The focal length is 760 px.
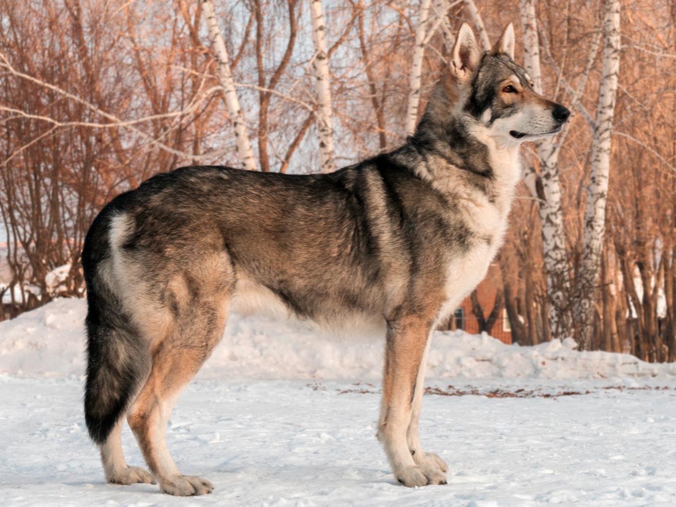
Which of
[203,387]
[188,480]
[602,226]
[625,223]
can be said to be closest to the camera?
[188,480]

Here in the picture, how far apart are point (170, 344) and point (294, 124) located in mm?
13228

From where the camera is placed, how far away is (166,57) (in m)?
14.9

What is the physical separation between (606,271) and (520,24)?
33.2 feet

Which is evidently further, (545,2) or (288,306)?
(545,2)

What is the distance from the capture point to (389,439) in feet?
13.8

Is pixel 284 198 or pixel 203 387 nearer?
pixel 284 198

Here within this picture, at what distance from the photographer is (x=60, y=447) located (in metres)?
5.65

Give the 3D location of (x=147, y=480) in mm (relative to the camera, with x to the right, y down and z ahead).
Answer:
(-1068, 1271, 4261)

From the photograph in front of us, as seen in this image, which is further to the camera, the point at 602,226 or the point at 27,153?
the point at 27,153

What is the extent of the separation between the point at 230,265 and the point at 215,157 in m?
12.2

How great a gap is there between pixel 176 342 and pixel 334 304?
3.06ft

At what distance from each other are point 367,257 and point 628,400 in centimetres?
521

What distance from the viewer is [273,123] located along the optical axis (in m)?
16.1

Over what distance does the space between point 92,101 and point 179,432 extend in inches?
507

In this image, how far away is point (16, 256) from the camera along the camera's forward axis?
16.1 meters

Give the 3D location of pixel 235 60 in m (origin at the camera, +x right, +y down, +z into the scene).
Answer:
(-2.85, -5.40, 21.16)

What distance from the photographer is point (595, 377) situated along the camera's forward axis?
10785 millimetres

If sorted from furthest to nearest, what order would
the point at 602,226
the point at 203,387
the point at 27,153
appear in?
the point at 27,153, the point at 602,226, the point at 203,387

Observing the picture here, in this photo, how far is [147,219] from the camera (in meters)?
4.22

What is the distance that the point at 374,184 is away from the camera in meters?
4.64

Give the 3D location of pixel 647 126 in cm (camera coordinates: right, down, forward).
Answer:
(694, -285, 1680)

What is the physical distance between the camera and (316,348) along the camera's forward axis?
12.0 metres
